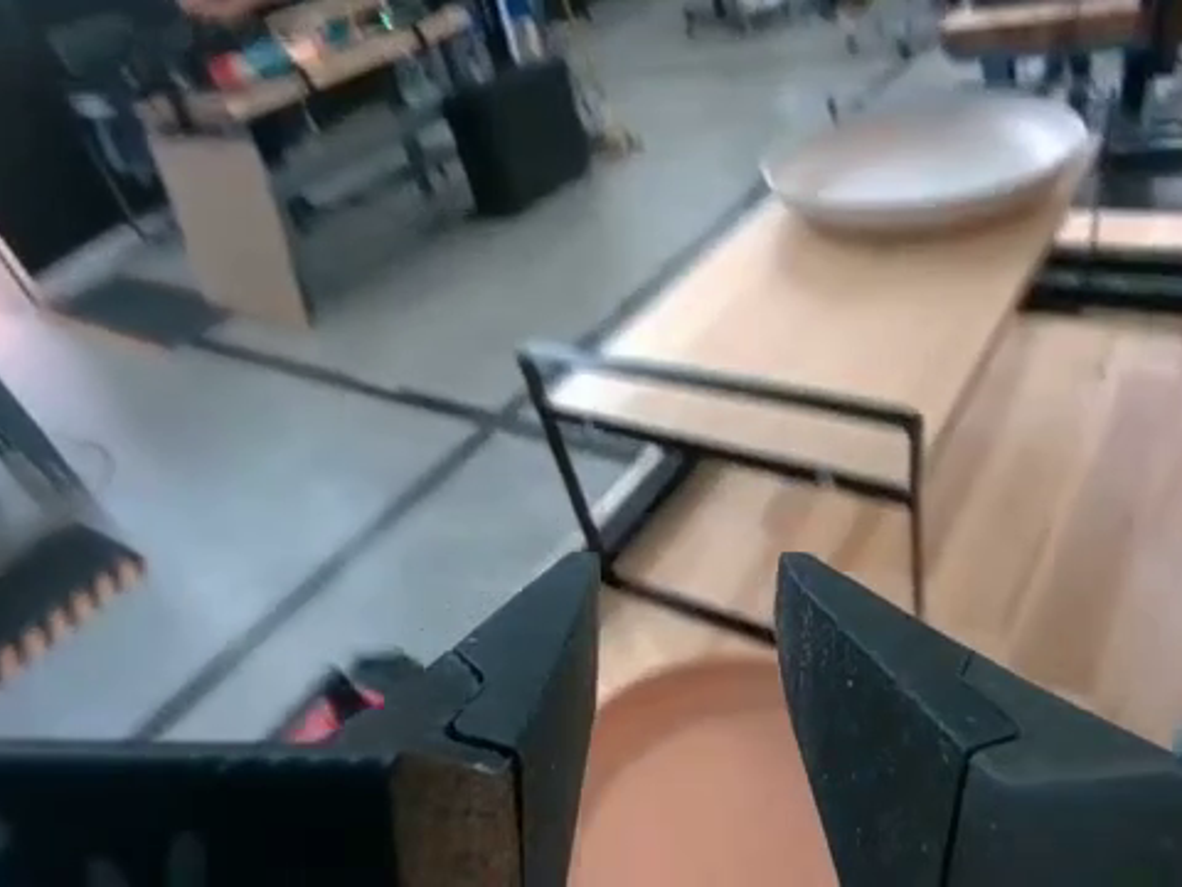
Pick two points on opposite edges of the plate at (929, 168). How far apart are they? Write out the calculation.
True size: about 19.8 cm
Edges: (786, 201), (1084, 127)
Apparent size = sqrt((1084 - 786)^2 + (201 - 127)^2) = 307 px
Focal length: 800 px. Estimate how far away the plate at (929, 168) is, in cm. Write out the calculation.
Distance = focal length * true size / apparent size = 800 * 19.8 / 307 = 51.6 cm
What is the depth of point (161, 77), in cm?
321.5
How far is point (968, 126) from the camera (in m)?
0.57
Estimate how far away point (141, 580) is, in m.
2.12
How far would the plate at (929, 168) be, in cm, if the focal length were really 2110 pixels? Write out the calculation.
Distance = focal length * true size / apparent size = 2110 * 19.8 / 307 = 136.1 cm
